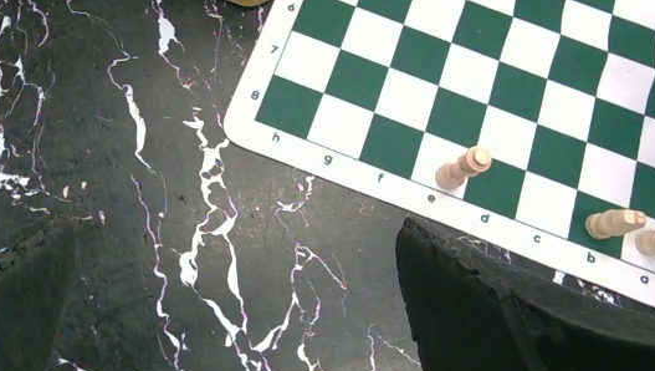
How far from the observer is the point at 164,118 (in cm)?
34.5

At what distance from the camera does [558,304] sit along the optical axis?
0.301 feet

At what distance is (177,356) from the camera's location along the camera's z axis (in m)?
0.314

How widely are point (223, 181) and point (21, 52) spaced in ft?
0.537

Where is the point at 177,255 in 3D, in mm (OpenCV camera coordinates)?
(-94, 44, 327)

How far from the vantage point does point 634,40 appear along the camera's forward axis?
0.436 metres

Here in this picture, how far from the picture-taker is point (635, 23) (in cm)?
44.1

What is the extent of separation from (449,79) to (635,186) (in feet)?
0.481

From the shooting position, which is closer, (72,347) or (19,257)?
(19,257)

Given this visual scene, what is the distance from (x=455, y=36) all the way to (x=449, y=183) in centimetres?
11.2

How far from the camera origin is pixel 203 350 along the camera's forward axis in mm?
318

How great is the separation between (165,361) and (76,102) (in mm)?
175

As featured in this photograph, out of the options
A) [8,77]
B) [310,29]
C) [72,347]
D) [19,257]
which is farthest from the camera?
[310,29]

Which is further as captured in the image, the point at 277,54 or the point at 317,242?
the point at 277,54

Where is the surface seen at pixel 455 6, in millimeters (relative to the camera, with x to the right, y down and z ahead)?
(93, -132, 410)

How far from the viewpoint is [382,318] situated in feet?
1.137

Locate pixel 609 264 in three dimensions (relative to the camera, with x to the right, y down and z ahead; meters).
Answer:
(0.183, 0.051, 0.387)

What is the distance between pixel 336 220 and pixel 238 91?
0.108 metres

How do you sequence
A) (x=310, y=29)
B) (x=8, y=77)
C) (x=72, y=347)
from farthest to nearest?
1. (x=310, y=29)
2. (x=8, y=77)
3. (x=72, y=347)

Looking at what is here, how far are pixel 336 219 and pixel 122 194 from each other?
13.8cm

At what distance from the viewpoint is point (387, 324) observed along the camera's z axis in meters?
0.346

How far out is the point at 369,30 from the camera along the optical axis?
1.283ft

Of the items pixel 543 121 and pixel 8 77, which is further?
pixel 543 121
